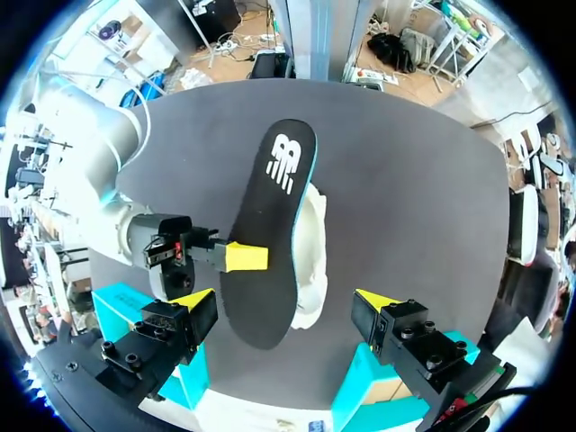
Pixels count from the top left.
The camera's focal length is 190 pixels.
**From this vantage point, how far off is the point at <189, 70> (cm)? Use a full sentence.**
The distance from the camera to the point at <189, 70> is 100.9 cm.

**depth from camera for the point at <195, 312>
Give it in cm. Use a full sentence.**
The distance from the camera to the point at <195, 312> is 7.5 cm.

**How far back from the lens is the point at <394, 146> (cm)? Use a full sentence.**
The point at <394, 146> appears at a camera distance of 37.0 cm.

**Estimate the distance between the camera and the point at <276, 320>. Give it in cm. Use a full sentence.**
The scene depth at the point at <276, 320> is 18.3 cm.

